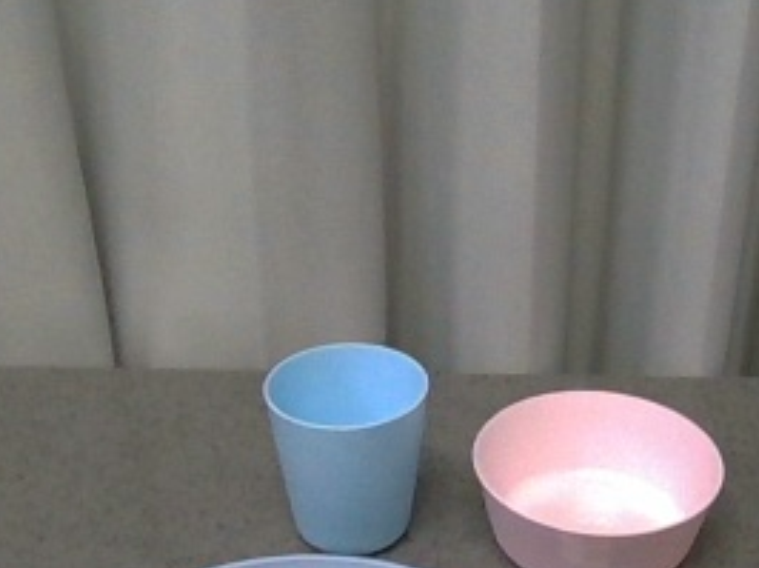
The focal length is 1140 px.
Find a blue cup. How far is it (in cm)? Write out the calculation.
Location: (349, 403)
Edges: (278, 448), (418, 448)
Size in pixels = 418 - 278 = 140 px
Actual size ≈ 6.4 cm
Depth = focal length * actual size / size in pixels = 1140 * 6.4 / 140 = 52.1 cm
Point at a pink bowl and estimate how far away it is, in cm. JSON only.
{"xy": [597, 480], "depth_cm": 59.3}
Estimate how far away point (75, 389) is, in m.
0.688
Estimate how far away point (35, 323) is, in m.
0.700
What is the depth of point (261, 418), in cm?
65.9
